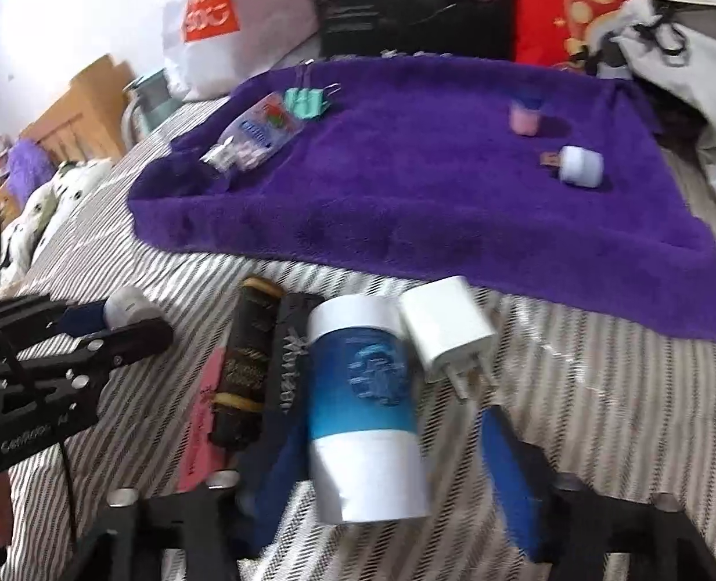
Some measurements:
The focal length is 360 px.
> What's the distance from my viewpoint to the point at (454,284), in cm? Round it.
Estimated at 13 cm.
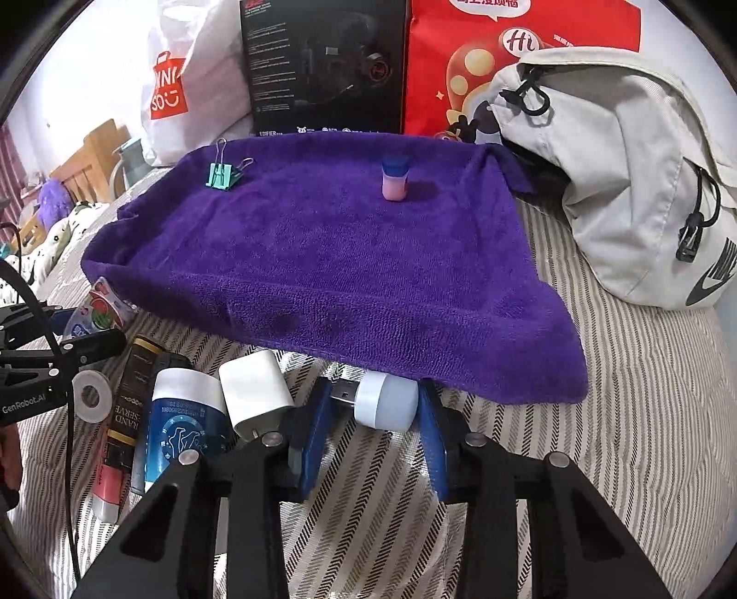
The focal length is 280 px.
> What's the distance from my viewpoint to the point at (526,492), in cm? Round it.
Estimated at 6 cm.
